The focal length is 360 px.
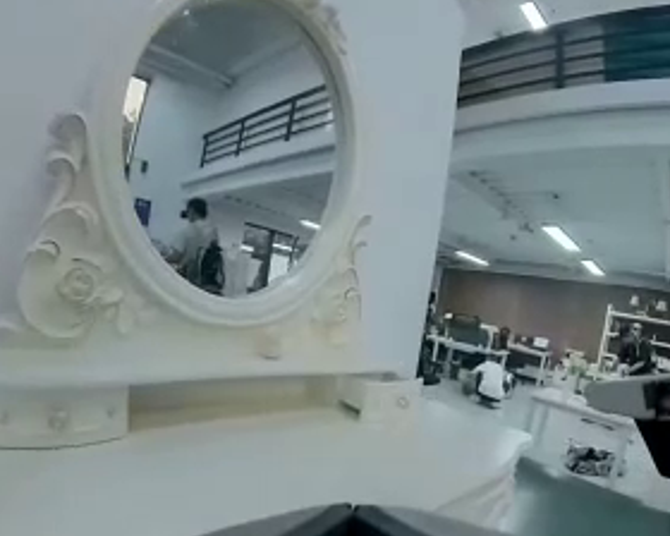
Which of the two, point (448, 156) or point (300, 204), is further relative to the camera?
point (448, 156)

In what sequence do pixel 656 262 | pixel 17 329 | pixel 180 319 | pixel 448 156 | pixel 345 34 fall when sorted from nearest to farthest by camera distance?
pixel 17 329 → pixel 180 319 → pixel 345 34 → pixel 448 156 → pixel 656 262

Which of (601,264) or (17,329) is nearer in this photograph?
(17,329)

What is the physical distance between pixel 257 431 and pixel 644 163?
3.26 m

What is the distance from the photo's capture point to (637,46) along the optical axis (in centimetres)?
208.6

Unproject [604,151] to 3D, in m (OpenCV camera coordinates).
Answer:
(1.974, -0.926, 2.306)

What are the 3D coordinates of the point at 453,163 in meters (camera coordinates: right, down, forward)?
(1.118, -1.014, 3.358)

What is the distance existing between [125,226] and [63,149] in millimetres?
135

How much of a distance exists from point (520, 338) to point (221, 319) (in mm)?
4866

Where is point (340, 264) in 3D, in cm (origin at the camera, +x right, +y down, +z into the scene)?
(1.3, -0.8, 77.3)

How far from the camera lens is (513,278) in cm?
493.2

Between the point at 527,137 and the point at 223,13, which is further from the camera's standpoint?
the point at 527,137

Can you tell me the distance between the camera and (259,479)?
36.7 cm

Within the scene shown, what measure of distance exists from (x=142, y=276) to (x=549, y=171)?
351.7cm

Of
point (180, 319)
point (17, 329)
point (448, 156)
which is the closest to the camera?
point (17, 329)

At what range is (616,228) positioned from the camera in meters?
3.68

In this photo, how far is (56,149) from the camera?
0.42 meters

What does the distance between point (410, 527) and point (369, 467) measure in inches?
16.64

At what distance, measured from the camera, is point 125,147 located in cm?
49.2

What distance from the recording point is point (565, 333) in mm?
4214

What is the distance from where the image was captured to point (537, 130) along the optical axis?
2601 mm

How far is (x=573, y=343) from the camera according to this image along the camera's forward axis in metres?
4.11

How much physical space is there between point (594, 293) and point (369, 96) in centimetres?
472.0
